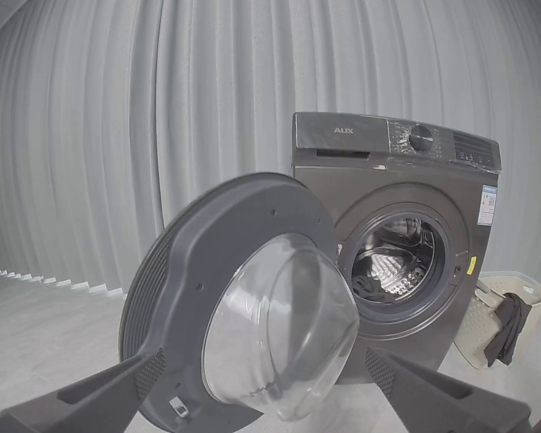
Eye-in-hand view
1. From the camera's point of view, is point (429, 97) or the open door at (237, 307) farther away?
My answer is point (429, 97).
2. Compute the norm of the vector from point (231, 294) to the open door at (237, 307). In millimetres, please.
Around 17 millimetres.
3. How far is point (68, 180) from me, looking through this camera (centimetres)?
About 102.5 centimetres from the camera.
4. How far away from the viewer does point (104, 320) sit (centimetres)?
That's 89.6 centimetres.
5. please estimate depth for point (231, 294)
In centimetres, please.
22.8 centimetres or so.
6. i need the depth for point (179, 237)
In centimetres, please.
Estimated at 19.5 centimetres.
